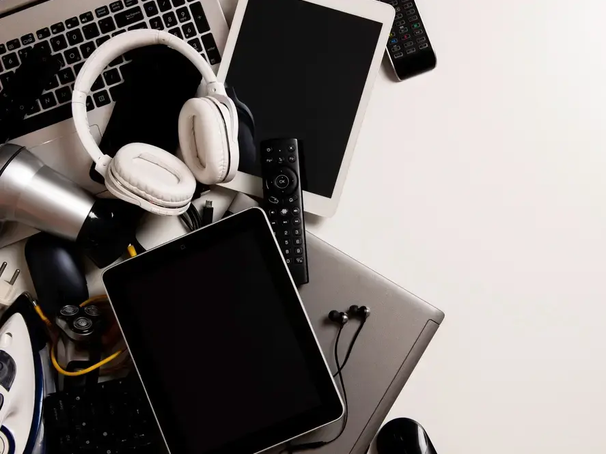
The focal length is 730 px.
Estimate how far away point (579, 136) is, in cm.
92.0
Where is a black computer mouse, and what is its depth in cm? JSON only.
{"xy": [55, 272], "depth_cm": 83.2}
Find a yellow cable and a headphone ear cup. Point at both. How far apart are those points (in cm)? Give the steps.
Yellow cable: at (54, 344), depth ≈ 84.3 cm
Headphone ear cup: at (150, 177), depth ≈ 76.9 cm
Offset across the image ≈ 22.8 cm
Depth offset = 84.3 − 76.9 = 7.4 cm
Total distance = √(offset across the image² + depth offset²) = √(22.8² + 7.4²) = 24.0 cm
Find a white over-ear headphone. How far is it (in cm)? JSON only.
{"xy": [156, 163], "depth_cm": 79.4}
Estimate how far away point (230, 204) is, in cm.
88.3
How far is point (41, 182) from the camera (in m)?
0.803
